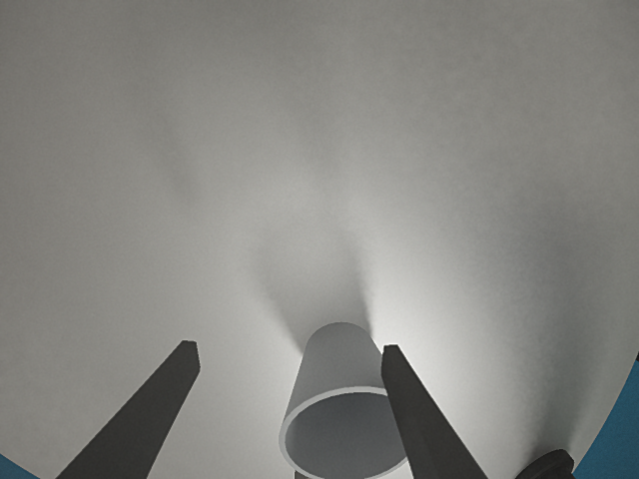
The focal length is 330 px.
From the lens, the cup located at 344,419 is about 0.184 m away.
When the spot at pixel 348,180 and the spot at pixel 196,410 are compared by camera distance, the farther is the spot at pixel 196,410.
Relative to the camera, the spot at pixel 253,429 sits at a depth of 0.234 m.
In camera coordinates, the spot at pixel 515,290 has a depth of 0.215 m.
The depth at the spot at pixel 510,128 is 0.192 m.
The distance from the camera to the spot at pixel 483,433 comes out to 0.242 m.
